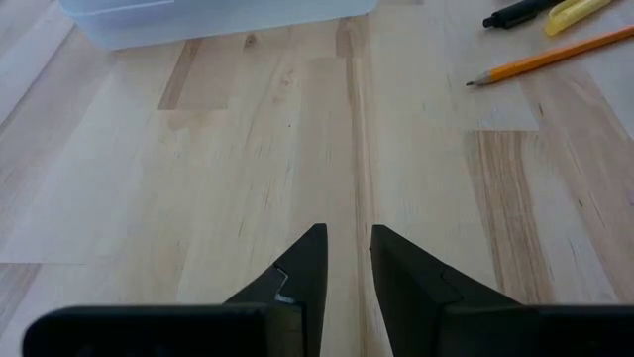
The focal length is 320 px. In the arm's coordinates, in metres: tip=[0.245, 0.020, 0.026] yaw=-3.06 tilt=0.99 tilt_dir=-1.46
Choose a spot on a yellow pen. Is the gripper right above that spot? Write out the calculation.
Yellow pen: pixel (560, 21)
Going straight down, the gripper lands at: (348, 278)
Error right in the image: about 0.153 m
Error up in the image: about 0.166 m
Image right, in the arm's axes = (cos(yaw), sin(yaw)) = (cos(-3.06), sin(-3.06)) = (-0.997, -0.082)
Image up, in the arm's axes = (-sin(yaw), cos(yaw)) = (0.082, -0.997)
Move = error right * image right + error up * image up = 0.153 * (-0.997, -0.082) + 0.166 * (0.082, -0.997) = (-0.139, -0.178) m
Target = tip + move = (0.245, 0.020) + (-0.139, -0.178) = (0.106, -0.158) m
Distance to move = sqrt((-0.139)^2 + (-0.178)^2) = 0.226 m
Lined up (within 0.02 m)? 0.226 >= 0.02, so no
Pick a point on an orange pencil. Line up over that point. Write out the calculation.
Orange pencil: pixel (556, 55)
Going straight down, the gripper lands at: (348, 278)
Error right in the image: about 0.139 m
Error up in the image: about 0.135 m
Image right, in the arm's axes = (cos(yaw), sin(yaw)) = (cos(-3.06), sin(-3.06)) = (-0.997, -0.082)
Image up, in the arm's axes = (-sin(yaw), cos(yaw)) = (0.082, -0.997)
Move = error right * image right + error up * image up = 0.139 * (-0.997, -0.082) + 0.135 * (0.082, -0.997) = (-0.128, -0.146) m
Target = tip + move = (0.245, 0.020) + (-0.128, -0.146) = (0.117, -0.126) m
Distance to move = sqrt((-0.128)^2 + (-0.146)^2) = 0.194 m
Lined up already (within 0.02 m)? 0.194 >= 0.02, so no
